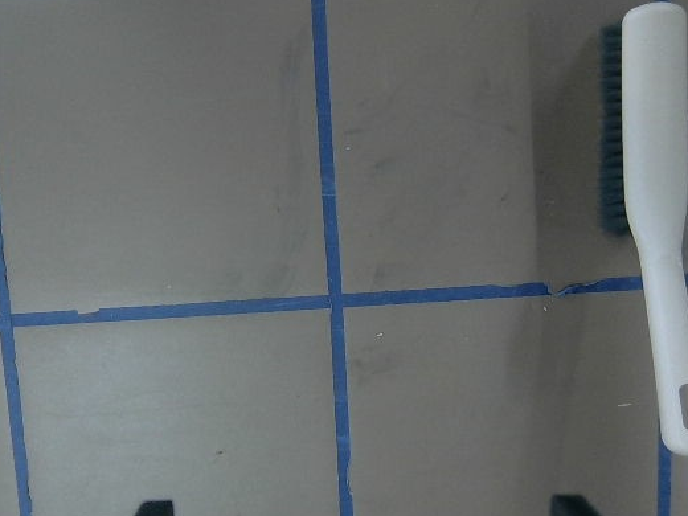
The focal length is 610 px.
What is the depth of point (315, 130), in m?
0.436
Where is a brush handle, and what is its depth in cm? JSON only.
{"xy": [656, 25], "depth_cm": 37.1}
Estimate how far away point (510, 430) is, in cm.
45.7
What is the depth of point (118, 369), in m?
0.457
